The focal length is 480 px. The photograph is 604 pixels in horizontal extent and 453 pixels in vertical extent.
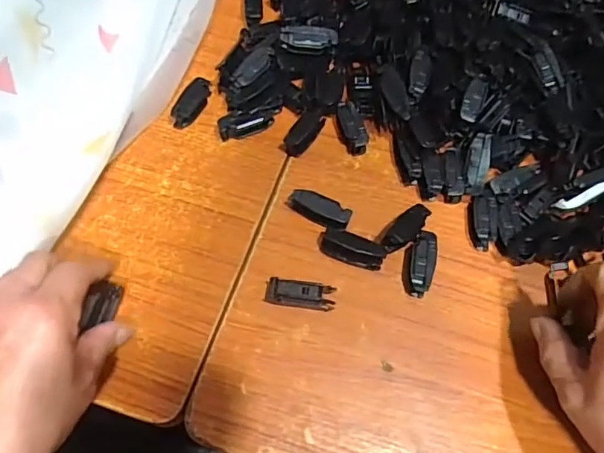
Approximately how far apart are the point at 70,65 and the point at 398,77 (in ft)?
0.89

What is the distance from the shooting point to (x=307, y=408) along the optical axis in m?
0.33

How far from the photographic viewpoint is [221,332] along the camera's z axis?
1.130ft

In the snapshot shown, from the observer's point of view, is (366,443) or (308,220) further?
(308,220)

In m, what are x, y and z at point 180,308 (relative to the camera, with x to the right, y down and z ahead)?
(-0.088, 0.059, 0.352)

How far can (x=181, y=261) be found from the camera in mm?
369

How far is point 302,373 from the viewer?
335 mm

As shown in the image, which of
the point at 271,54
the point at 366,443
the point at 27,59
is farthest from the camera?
the point at 271,54

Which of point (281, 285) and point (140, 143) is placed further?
point (140, 143)

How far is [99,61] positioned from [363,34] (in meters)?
0.24

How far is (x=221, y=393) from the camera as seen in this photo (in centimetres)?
32.6

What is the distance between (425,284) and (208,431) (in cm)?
18.0

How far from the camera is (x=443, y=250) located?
1.250 ft

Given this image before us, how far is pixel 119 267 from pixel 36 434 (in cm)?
14.2

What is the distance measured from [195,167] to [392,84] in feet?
0.57

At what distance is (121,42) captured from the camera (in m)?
0.46

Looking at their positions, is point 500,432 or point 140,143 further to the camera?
point 140,143

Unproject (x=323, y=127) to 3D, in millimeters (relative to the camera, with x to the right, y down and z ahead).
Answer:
(19, -88, 426)

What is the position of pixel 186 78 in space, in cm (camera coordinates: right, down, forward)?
(-10.5, -13.4, 43.7)

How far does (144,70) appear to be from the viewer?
1.379ft

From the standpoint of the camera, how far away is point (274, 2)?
0.48 meters

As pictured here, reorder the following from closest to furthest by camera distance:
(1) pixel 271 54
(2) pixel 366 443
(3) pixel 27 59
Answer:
(2) pixel 366 443 < (3) pixel 27 59 < (1) pixel 271 54

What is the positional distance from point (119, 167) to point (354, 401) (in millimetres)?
262
